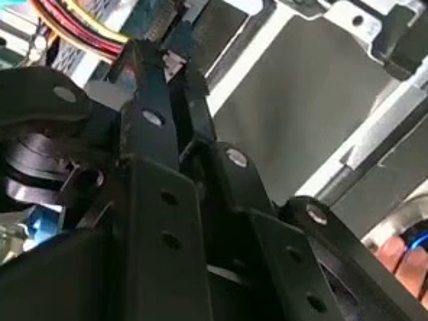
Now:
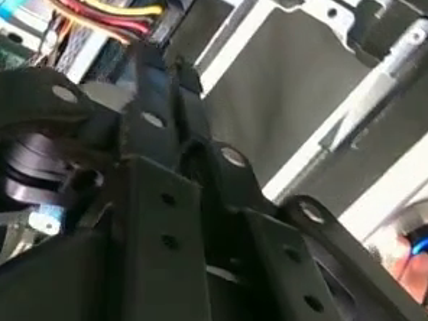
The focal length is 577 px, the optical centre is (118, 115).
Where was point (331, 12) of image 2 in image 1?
[357, 19]
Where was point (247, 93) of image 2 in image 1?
[248, 95]
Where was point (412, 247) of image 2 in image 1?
[410, 243]
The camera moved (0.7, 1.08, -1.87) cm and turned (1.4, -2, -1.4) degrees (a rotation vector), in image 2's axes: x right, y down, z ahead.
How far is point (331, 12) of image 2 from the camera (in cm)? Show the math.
In image 1: (357, 19)
Lens distortion: small
Without the rotation = (357, 19) rotated by (-1.4, 2, 1.4) degrees = (382, 38)
Parallax in x = 382 − 331 = 51 px
Pixels from centre = 382 − 118 = 264 px
Depth = (focal length × move right − pixels from centre × move ahead) ÷ parallax = (577 × 0.7 − 264 × (-1.87)) ÷ 51 = (403.9 − (-493.68)) ÷ 51 = 897.58 ÷ 51 = 17.6 cm
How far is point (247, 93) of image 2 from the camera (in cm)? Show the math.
In image 1: (248, 95)
Lens distortion: small
Without the rotation = (248, 95) rotated by (-1.4, 2, 1.4) degrees = (270, 112)
Parallax in x = 270 − 247 = 23 px
Pixels from centre = 270 − 118 = 152 px
Depth = (focal length × move right − pixels from centre × move ahead) ÷ parallax = (577 × 0.7 − 152 × (-1.87)) ÷ 23 = (403.9 − (-284.24)) ÷ 23 = 688.14 ÷ 23 = 29.9 cm
